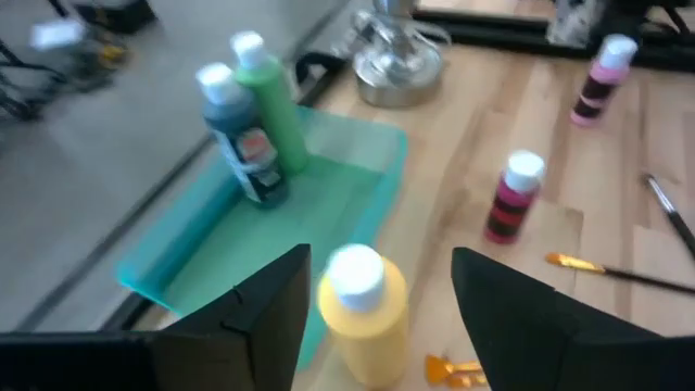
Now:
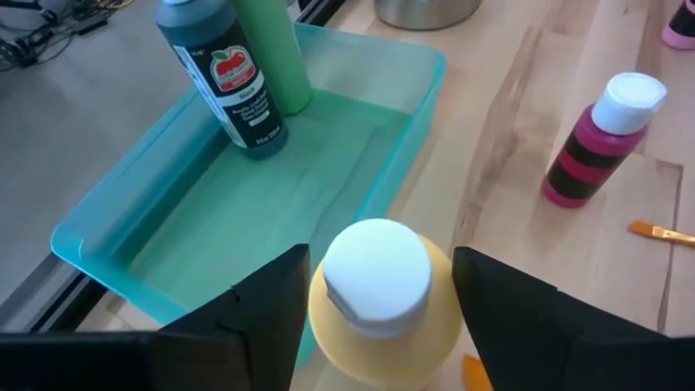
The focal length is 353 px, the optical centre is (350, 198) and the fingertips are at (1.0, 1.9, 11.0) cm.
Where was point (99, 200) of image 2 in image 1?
[148, 241]
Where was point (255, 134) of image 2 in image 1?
[266, 190]
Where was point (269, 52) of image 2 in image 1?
[279, 130]
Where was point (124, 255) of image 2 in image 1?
[162, 284]
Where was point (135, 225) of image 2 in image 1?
[172, 259]
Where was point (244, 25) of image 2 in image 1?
[262, 113]
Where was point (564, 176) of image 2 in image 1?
[496, 221]
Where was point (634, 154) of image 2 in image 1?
[549, 204]
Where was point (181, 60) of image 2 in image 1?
[217, 140]
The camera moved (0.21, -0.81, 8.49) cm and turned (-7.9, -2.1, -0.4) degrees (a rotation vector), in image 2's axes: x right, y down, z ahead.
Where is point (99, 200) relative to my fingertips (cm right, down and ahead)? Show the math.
In image 1: (148, 241)
Lens distortion: small
Corrected for the turn = (148, 241) rotated by (7.9, 2.1, 0.4) degrees = (166, 190)
Parallax in x = 166 − 99 = 67 px
Pixels from centre = 166 − 350 = -184 px
Depth = (focal length × move right − pixels from centre × move ahead) / parallax = (353 × 0.21 − (-184) × 8.49) / 67 = (74.13 − (-1562.16)) / 67 = 1636.29 / 67 = 24.4 cm
Right of the camera ≈ -17.6 cm
Down from the camera ≈ 0.1 cm
From the fingertips = (right, down, depth) − fingertips = (-17.6, 0.1, 24.4) − (1.0, 1.9, 11.0) = (-18.6, -1.8, 13.4) cm
Between the fingers? no
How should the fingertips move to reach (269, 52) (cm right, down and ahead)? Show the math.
In image 1: (279, 130)
Lens distortion: small
Corrected for the turn = (279, 130) rotated by (7.9, 2.1, 0.4) degrees = (291, 78)
Parallax in y = 78 − 52 = 26 px
Pixels from centre = 78 − 198 = -120 px
Depth = (focal length × move down − pixels from centre × move ahead) / parallax = (353 × (-0.81) − (-120) × 8.49) / 26 = (-285.93 − (-1018.8)) / 26 = 732.87 / 26 = 28.2 cm
Right of the camera = (x − centre x) × depth / focal length = (269 − 350) × 28.2 / 353 = -6.5 cm
Down from the camera = (y − centre y) × depth / focal length = (52 − 198) × 28.2 / 353 = -11.7 cm
From the fingertips = (right, down, depth) − fingertips = (-6.5, -11.7, 28.2) − (1.0, 1.9, 11.0) = (-7.5, -13.6, 17.2) cm
Between the fingers? no
